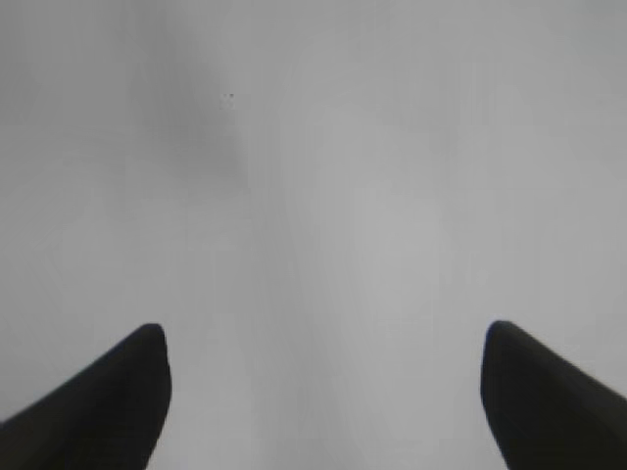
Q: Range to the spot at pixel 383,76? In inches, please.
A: 8.8 in
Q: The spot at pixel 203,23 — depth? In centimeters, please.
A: 23.0 cm
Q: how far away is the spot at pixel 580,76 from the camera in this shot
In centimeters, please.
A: 21.1 cm
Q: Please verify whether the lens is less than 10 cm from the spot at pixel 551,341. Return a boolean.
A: false
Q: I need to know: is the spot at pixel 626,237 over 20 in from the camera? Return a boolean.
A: false
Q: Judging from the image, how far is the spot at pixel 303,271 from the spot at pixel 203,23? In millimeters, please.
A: 134 mm
